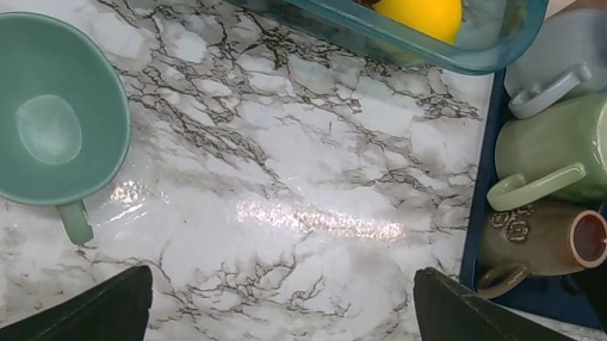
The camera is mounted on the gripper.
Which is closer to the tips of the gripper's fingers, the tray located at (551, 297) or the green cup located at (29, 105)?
the green cup

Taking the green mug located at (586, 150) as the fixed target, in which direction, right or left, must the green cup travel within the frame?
right

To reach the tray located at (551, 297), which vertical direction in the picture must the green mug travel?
down

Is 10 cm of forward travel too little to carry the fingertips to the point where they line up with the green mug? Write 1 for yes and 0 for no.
1

